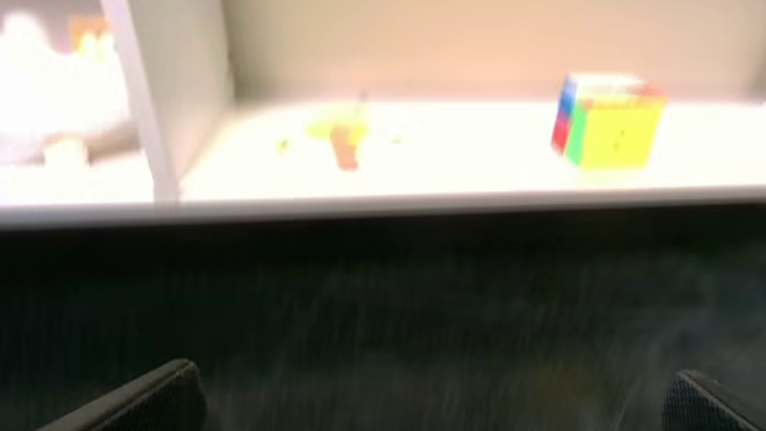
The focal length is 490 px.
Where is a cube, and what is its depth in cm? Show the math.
Location: (611, 107)
Opposite edges: (558, 112), (654, 132)
Apparent size = sqrt((654 - 558)^2 + (132 - 112)^2) = 98 px
Physical size: about 6.6 cm
Distance = focal length * physical size / apparent size = 490 * 6.6 / 98 = 33.0 cm
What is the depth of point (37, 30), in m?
0.311
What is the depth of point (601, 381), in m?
0.287
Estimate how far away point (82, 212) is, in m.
0.288
